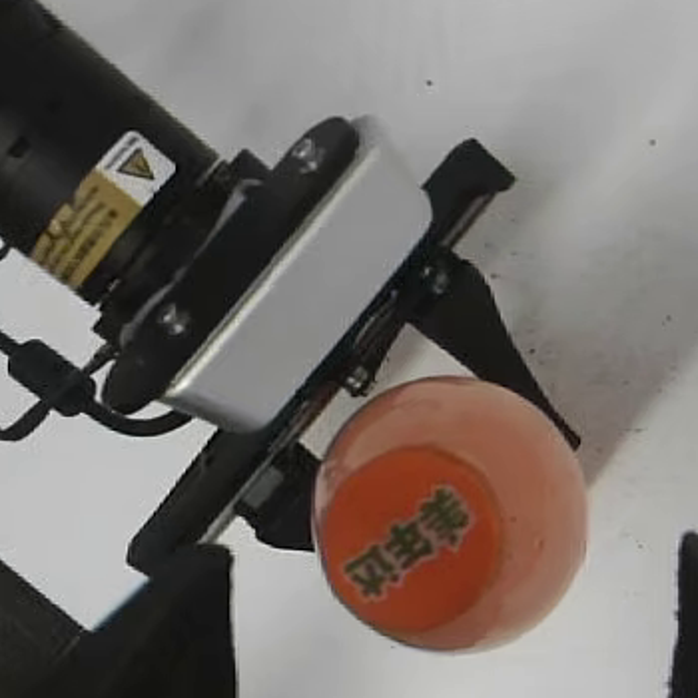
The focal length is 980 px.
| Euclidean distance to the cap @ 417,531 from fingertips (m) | 0.033 |
